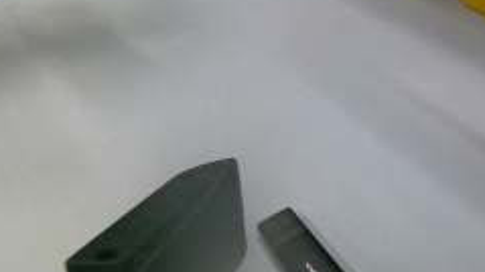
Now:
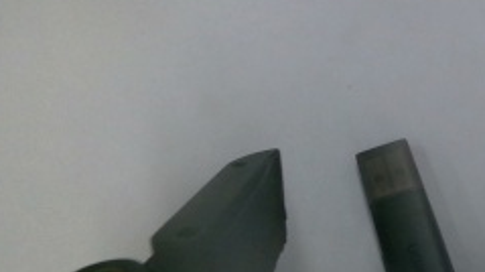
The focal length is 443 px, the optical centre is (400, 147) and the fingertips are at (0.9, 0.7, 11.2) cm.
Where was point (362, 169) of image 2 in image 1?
[262, 232]
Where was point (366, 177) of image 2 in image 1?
[267, 235]
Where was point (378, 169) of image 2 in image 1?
[274, 228]
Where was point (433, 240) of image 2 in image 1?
[325, 257]
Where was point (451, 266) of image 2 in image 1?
[342, 270]
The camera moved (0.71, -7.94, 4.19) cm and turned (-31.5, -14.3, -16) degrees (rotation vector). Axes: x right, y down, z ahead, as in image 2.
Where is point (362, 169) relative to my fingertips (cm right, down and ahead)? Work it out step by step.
Match in image 1: (262, 232)
Lens distortion: small
Corrected for the turn = (262, 232) rotated by (31.5, 14.3, 16) degrees = (390, -44)
Parallax in y = -44 - 169 = -213 px
Pixels from centre = -44 - 147 = -191 px
Depth = (focal length * move down - pixels from centre * move ahead) / parallax = (443 * (-7.94) - (-191) * 4.19) / (-213) = (-3517.42 - (-800.29)) / (-213) = -2717.13 / (-213) = 12.8 cm
Right of the camera = (x - centre x) * depth / focal length = (362 - 400) * 12.8 / 443 = -1.1 cm
Down from the camera = (y - centre y) * depth / focal length = (169 - 147) * 12.8 / 443 = 0.6 cm
From the fingertips = (right, down, depth) - fingertips = (-1.1, 0.6, 12.8) - (0.9, 0.7, 11.2) = (-2.0, -0.1, 1.6) cm
If I closed now, would that point be between the fingertips? maybe
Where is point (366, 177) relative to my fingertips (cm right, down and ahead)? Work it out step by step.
Match in image 1: (267, 235)
Lens distortion: small
Corrected for the turn = (267, 235) rotated by (31.5, 14.3, 16) degrees = (394, -39)
Parallax in y = -39 - 177 = -216 px
Pixels from centre = -39 - 147 = -186 px
Depth = (focal length * move down - pixels from centre * move ahead) / parallax = (443 * (-7.94) - (-186) * 4.19) / (-216) = (-3517.42 - (-779.34)) / (-216) = -2738.08 / (-216) = 12.7 cm
Right of the camera = (x - centre x) * depth / focal length = (366 - 400) * 12.7 / 443 = -1.0 cm
Down from the camera = (y - centre y) * depth / focal length = (177 - 147) * 12.7 / 443 = 0.9 cm
From the fingertips = (right, down, depth) - fingertips = (-1.0, 0.9, 12.7) - (0.9, 0.7, 11.2) = (-1.9, 0.2, 1.5) cm
If I closed now, would that point be between the fingertips? maybe
